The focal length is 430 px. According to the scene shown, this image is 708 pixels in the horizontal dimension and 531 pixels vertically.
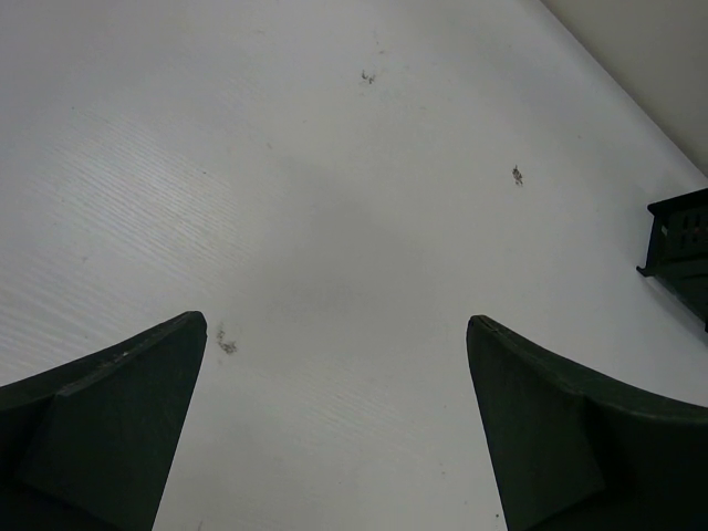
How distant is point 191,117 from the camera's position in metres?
0.318

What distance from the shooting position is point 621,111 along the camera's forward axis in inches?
23.11

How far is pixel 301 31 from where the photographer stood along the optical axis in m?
0.373

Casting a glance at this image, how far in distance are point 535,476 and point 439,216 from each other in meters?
0.334

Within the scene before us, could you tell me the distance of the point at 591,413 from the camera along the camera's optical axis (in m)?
0.073

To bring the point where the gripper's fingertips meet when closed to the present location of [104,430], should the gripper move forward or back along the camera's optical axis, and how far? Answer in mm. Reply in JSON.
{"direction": "back", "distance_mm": 60}

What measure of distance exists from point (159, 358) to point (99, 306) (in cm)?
19.1

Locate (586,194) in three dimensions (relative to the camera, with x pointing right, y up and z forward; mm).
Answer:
(289, 95, 522)

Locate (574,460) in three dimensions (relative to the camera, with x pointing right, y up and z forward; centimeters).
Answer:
(4.1, -3.5, 7.8)

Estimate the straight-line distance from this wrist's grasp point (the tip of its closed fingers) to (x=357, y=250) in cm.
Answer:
21.8

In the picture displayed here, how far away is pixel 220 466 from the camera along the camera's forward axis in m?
0.290

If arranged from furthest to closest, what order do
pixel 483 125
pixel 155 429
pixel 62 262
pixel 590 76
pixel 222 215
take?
pixel 590 76, pixel 483 125, pixel 222 215, pixel 62 262, pixel 155 429

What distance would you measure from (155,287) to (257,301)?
0.229 feet

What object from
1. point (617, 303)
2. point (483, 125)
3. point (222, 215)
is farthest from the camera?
point (617, 303)

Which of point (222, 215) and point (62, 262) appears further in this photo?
point (222, 215)

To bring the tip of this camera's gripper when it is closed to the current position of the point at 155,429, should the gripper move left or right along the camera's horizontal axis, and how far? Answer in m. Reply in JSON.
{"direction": "left", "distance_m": 0.045}

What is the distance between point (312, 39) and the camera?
14.86 inches

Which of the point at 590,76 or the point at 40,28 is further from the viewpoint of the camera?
the point at 590,76

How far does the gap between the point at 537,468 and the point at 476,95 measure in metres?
0.444

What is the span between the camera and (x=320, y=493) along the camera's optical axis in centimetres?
31.7

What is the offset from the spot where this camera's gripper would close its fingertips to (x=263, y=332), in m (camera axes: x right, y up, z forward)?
(-0.057, -0.027, 0.168)

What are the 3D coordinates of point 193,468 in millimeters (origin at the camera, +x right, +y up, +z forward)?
(-103, -129, 282)

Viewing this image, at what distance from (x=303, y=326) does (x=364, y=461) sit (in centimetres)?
11.6

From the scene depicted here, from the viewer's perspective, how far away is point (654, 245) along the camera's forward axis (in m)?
0.565

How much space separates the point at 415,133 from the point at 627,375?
0.379m

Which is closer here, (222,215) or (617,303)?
(222,215)

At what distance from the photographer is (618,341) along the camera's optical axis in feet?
1.659
